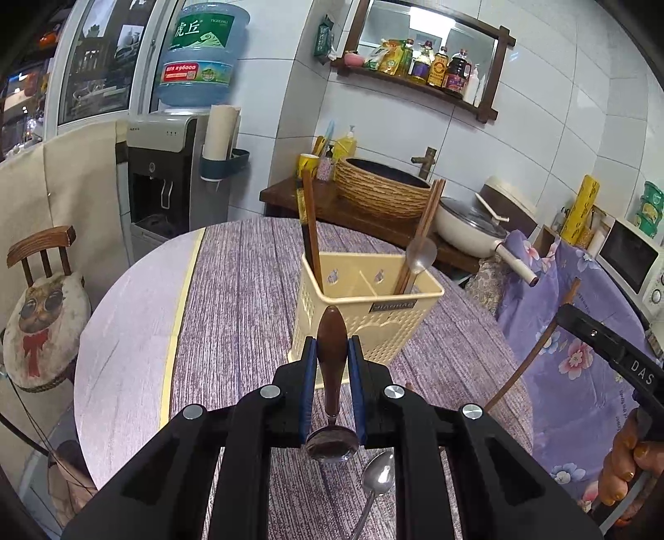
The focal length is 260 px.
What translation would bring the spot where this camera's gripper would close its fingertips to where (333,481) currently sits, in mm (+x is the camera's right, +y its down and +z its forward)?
(1, 175, 73)

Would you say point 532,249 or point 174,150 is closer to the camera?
point 174,150

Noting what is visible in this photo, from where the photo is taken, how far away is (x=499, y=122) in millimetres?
825

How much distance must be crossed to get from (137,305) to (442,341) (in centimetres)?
51.6

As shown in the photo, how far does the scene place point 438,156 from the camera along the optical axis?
100.8cm

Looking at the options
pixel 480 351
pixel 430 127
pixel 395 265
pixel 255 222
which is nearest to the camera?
pixel 395 265

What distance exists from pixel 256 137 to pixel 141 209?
0.517 meters

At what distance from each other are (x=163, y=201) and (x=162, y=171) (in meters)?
0.112

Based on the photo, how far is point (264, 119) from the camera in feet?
2.413

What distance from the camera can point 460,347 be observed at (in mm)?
415

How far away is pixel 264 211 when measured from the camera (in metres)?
0.929

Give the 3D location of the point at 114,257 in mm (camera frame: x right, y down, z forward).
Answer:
(-860, -84, 725)

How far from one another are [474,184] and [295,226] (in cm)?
92.3

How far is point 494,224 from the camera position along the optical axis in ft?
2.478

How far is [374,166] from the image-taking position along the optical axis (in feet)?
3.351

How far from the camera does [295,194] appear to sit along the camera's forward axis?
853 mm

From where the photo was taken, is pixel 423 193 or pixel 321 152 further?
pixel 321 152

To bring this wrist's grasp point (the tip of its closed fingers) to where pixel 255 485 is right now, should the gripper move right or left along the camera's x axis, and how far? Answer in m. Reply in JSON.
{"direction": "left", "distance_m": 0.016}

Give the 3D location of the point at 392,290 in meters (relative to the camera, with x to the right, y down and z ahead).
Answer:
(0.075, 0.015, 0.313)

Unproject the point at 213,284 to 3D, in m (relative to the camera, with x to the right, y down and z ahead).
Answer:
(-0.200, 0.009, 0.396)

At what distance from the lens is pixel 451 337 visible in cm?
43.4

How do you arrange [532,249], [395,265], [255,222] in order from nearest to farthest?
[395,265], [255,222], [532,249]

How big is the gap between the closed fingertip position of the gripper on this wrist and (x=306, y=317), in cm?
11.7

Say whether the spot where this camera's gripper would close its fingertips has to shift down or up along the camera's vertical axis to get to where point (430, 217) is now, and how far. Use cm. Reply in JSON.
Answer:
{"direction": "up", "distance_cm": 10.8}

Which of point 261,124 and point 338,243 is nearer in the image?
point 338,243

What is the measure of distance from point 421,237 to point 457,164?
998 millimetres

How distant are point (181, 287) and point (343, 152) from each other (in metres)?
0.933
